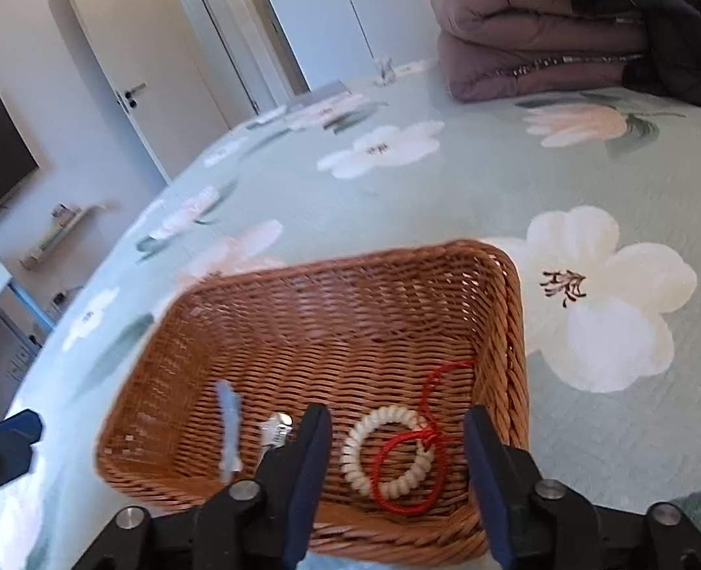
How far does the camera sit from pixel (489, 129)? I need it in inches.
Approximately 19.6 in.
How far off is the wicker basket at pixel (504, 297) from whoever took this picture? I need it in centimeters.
19.2 cm from the camera.
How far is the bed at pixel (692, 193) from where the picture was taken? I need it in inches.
10.5 in.
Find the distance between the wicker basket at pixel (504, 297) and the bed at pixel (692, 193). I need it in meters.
Straight line: 0.270 m.
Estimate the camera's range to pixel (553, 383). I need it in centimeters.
The camera is 20.7 cm from pixel (553, 383).
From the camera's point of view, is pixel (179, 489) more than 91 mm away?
yes
